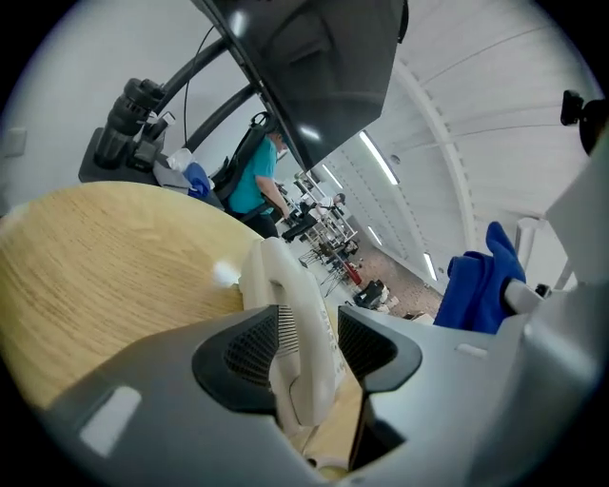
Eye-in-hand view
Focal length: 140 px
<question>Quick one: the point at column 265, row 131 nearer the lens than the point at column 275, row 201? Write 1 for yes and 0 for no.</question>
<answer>1</answer>
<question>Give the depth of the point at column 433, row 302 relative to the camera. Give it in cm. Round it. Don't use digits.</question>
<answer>Three hundred eighteen centimetres.</answer>
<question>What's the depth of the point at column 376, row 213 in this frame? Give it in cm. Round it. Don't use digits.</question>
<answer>Four hundred fifty-seven centimetres.</answer>
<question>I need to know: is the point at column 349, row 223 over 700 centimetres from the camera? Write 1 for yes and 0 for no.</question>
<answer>0</answer>
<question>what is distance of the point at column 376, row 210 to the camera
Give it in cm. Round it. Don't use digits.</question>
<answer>Four hundred forty-nine centimetres.</answer>
